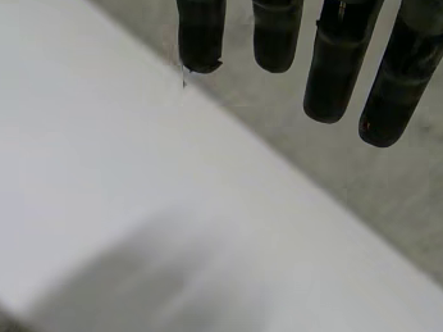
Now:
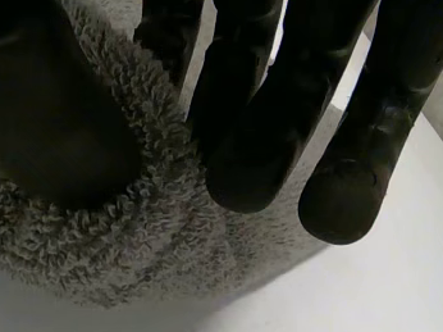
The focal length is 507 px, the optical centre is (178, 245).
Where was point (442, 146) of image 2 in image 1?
[174, 77]
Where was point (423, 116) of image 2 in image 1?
[148, 51]
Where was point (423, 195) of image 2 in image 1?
[133, 136]
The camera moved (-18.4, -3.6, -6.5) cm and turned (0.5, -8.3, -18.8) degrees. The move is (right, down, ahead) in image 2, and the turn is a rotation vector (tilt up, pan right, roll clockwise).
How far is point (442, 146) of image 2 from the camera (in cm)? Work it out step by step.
In image 1: (174, 77)
Lens distortion: small
With the camera's turn undone = (174, 77) rotated by (-0.5, 8.3, 18.8) degrees = (301, 99)
Parallax in x = 301 − 442 = -141 px
Pixels from centre = 301 − 178 = 123 px
Depth = (focal length × move right − pixels from centre × move ahead) / parallax = (507 × (-18.4) − 123 × (-6.5)) / (-141) = (-9328.8 − (-799.5)) / (-141) = -8529.3 / (-141) = 60.5 cm
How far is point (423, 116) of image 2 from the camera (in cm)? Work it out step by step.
In image 1: (148, 51)
Lens distortion: small
With the camera's turn undone = (148, 51) rotated by (-0.5, 8.3, 18.8) degrees = (284, 67)
Parallax in x = 284 − 423 = -139 px
Pixels from centre = 284 − 178 = 106 px
Depth = (focal length × move right − pixels from centre × move ahead) / parallax = (507 × (-18.4) − 106 × (-6.5)) / (-139) = (-9328.8 − (-689)) / (-139) = -8639.8 / (-139) = 62.2 cm
